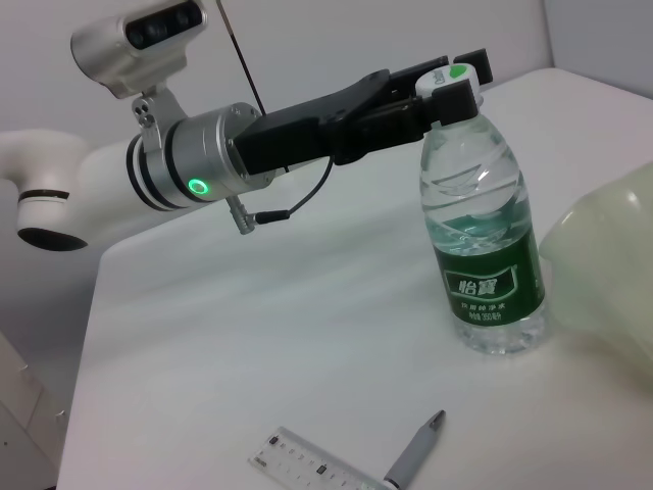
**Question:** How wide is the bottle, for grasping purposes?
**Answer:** about 2.2 inches

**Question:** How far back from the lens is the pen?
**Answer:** about 13.1 inches

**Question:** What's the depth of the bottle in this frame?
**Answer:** about 13.2 inches

